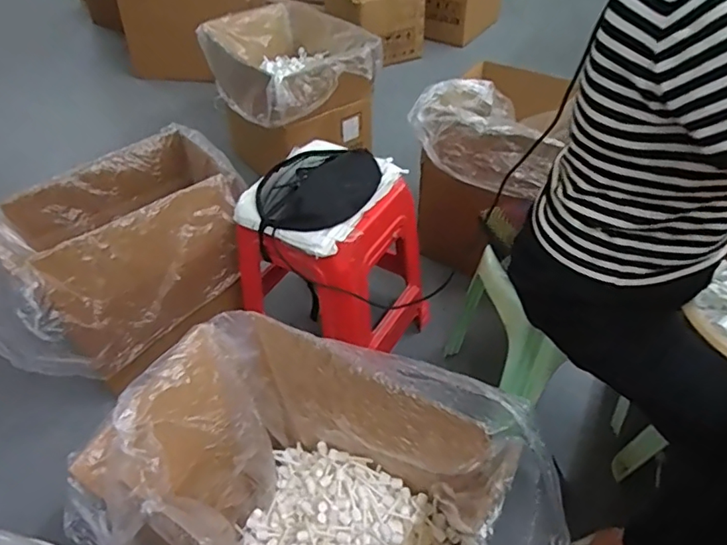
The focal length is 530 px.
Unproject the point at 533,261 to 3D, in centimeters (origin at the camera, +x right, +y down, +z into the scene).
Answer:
(25.5, -1.6, 80.2)

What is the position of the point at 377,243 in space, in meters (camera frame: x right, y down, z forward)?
(0.027, -0.058, 1.059)

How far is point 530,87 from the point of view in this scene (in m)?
1.513

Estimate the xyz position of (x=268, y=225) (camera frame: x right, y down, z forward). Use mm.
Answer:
(-181, -89, 1010)

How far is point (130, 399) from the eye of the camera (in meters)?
0.749

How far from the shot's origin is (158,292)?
1.141 m

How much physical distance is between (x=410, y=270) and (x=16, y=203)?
34.68 inches

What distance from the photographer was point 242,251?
1121mm

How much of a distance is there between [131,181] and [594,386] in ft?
3.898

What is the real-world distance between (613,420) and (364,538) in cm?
64.6

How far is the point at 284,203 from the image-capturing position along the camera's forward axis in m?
1.033

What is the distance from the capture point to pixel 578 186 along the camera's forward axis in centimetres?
68.1

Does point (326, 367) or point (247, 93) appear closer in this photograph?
point (326, 367)

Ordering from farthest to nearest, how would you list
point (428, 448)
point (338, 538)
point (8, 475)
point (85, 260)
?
1. point (8, 475)
2. point (85, 260)
3. point (338, 538)
4. point (428, 448)

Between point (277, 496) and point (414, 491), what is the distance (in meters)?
0.265

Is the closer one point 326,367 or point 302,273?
point 326,367

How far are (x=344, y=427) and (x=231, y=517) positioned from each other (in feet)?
1.150

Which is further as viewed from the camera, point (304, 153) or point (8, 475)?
point (8, 475)

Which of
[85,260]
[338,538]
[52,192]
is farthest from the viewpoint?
[52,192]

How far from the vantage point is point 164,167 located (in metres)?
1.269

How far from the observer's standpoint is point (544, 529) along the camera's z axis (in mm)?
746

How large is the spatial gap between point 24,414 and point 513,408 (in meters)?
1.419

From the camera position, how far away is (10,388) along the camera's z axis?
1.465 metres
